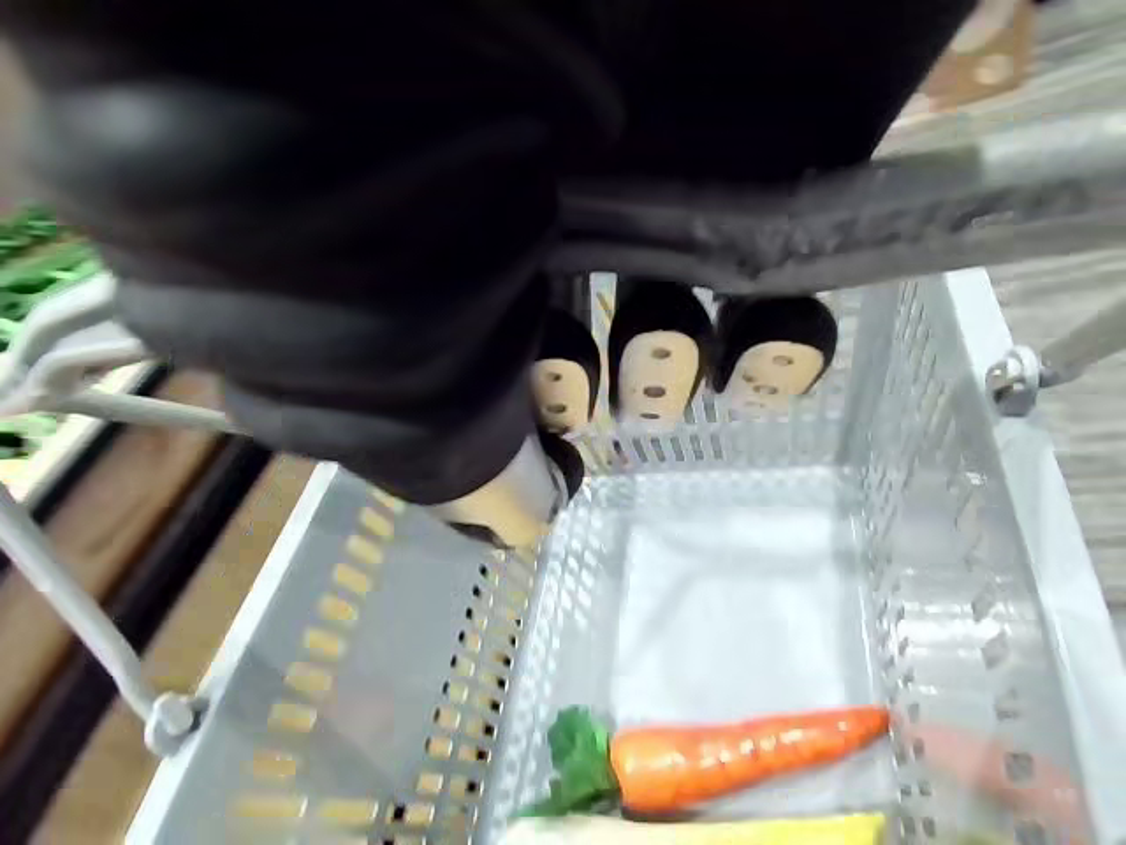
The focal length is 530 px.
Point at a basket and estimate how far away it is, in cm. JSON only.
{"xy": [940, 573], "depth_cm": 18.0}
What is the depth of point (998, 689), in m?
0.144
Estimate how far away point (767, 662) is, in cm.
29.8
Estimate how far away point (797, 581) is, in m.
0.317
